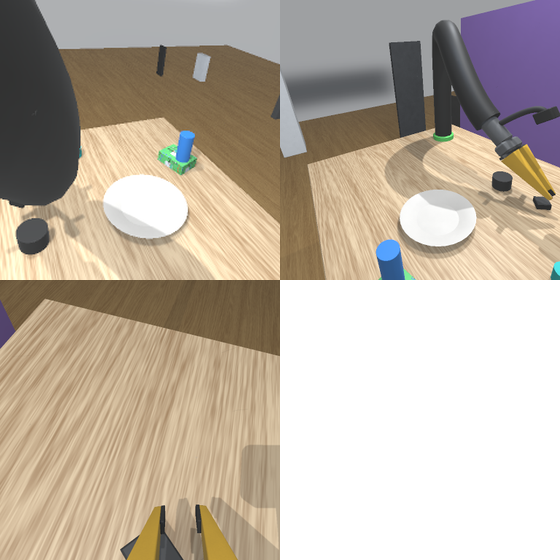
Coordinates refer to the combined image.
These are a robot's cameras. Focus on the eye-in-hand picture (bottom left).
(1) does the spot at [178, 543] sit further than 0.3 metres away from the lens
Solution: no
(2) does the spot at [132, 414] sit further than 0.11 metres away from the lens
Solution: yes
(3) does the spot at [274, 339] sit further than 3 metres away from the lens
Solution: no
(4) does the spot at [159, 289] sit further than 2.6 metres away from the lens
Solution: no
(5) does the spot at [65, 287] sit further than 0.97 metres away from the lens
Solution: yes
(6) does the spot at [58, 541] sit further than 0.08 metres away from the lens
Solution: yes
